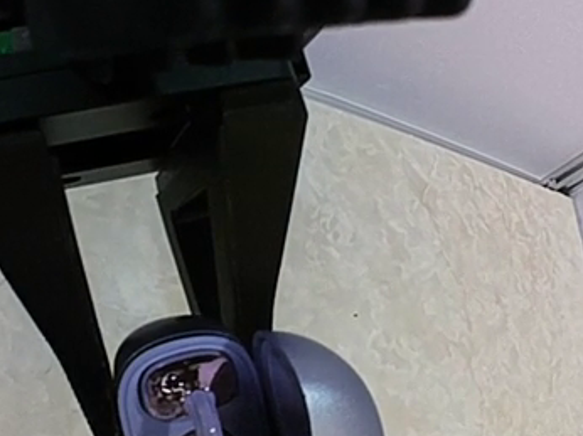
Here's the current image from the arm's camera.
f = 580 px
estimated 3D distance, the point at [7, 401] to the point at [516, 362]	46 cm
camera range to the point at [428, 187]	58 cm
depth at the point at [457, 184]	61 cm
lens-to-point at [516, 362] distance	54 cm
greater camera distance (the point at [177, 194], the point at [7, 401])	the point at [7, 401]
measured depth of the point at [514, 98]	64 cm
